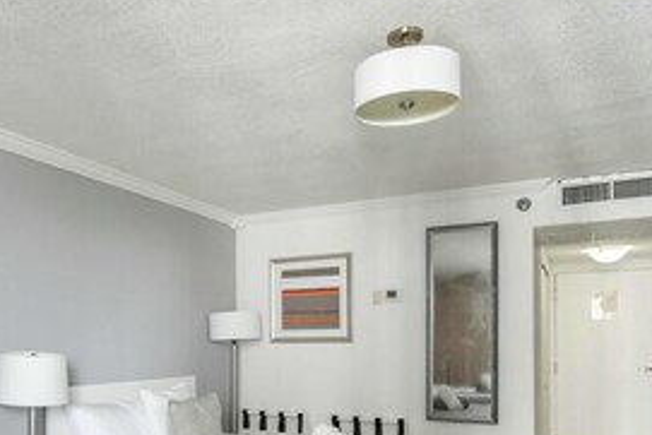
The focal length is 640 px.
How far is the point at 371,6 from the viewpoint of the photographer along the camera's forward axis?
2499 mm

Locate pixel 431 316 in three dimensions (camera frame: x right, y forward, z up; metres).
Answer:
(0.79, 5.39, -0.82)

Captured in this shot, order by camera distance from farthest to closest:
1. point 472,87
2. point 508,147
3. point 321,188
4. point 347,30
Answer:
point 321,188 > point 508,147 > point 472,87 > point 347,30

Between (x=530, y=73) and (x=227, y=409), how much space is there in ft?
12.5

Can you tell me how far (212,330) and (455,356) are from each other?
6.37ft

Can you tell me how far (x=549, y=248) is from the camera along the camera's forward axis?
6.62m

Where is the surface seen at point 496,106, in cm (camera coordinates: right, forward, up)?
(79, 363, 52)

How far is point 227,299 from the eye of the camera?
5.90 m

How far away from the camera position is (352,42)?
9.08 feet

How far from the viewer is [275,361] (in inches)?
231

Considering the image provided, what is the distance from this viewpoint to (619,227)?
5.37 meters

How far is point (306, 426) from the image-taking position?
5.61 meters

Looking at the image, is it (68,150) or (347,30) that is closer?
(347,30)

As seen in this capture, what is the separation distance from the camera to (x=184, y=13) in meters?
2.40

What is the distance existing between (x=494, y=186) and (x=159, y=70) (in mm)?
3190

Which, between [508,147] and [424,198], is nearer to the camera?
[508,147]

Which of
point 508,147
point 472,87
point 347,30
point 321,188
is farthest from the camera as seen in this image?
point 321,188

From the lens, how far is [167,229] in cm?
499

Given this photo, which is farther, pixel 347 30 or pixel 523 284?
pixel 523 284

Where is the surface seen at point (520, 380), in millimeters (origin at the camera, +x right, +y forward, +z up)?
(1397, 5113, -1256)

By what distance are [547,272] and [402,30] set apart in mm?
5110

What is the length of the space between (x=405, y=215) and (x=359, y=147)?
5.10 ft

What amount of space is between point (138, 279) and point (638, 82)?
10.2 feet
